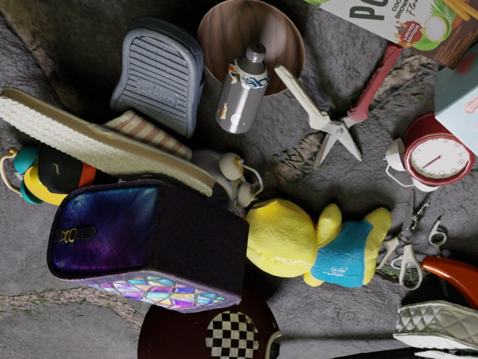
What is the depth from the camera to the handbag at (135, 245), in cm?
81.8
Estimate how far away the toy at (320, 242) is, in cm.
87.9
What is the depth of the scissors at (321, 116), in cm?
71.0
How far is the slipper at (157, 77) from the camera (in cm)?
68.4
